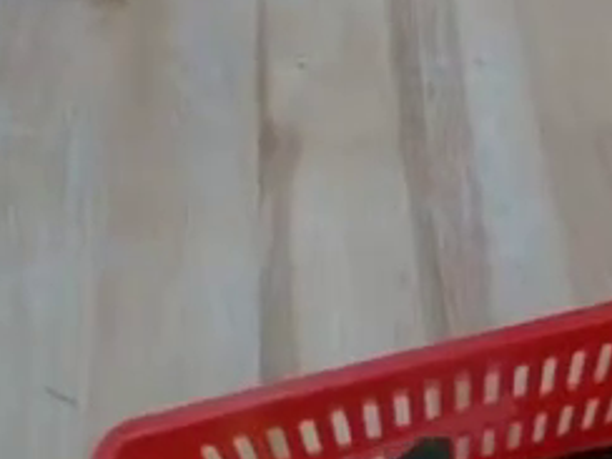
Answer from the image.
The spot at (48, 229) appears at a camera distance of 0.271 m.
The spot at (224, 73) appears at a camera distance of 0.301 m.
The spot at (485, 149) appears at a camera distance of 0.271 m.
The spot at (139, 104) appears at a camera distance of 0.297 m.
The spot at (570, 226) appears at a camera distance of 0.250 m.
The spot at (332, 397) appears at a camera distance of 0.171 m.
